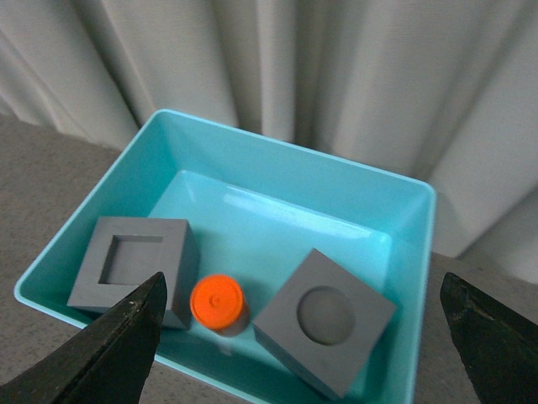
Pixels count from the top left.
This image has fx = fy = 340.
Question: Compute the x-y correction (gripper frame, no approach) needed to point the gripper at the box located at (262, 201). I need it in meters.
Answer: left: 0.02 meters; down: 0.14 meters

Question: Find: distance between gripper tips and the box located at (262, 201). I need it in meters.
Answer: 0.34 meters

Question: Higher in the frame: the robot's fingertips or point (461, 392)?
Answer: the robot's fingertips

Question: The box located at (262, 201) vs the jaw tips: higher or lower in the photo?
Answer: higher

